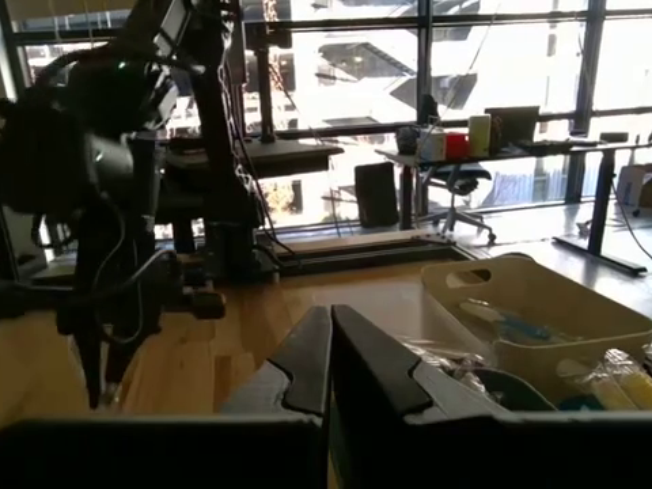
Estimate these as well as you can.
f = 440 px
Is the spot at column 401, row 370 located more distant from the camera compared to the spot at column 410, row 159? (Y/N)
N
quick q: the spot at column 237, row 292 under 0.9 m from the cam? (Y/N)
Y
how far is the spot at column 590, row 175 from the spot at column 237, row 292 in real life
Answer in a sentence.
The 3D distance between the spot at column 237, row 292 and the spot at column 590, row 175 comes to 4.00 m.
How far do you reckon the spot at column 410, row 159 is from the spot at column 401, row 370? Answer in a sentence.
The direct distance between the spot at column 410, row 159 and the spot at column 401, row 370 works out to 2.54 m.
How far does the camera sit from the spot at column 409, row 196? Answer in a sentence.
Seen from the camera, the spot at column 409, row 196 lies at a depth of 2.95 m.
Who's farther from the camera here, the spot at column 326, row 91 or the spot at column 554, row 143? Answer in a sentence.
Of the spot at column 326, row 91 and the spot at column 554, row 143, the camera is farther from the spot at column 326, row 91.
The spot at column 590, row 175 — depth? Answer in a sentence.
The distance between the camera and the spot at column 590, row 175 comes out to 3.84 m.
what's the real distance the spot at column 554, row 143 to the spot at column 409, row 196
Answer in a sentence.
The spot at column 554, row 143 and the spot at column 409, row 196 are 0.87 m apart.
